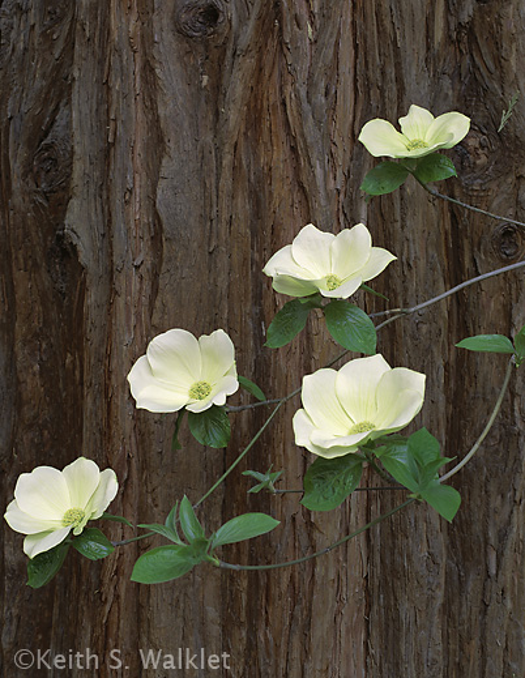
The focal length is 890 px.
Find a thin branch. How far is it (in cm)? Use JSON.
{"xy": [327, 549], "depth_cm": 81.2}
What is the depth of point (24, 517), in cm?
88.0
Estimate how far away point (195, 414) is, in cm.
88.6
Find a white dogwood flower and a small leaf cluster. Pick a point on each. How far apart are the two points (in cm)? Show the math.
White dogwood flower: at (327, 263), depth ≈ 92.0 cm
Small leaf cluster: at (393, 460), depth ≈ 75.3 cm
Difference in the image plane ≈ 18.5 cm
Depth difference = 92.0 − 75.3 = 16.7 cm
Distance = √(difference in the image plane² + depth difference²) = √(18.5² + 16.7²) = 24.9 cm
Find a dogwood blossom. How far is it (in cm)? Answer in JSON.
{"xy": [355, 405], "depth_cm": 82.0}
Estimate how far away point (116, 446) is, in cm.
120.0
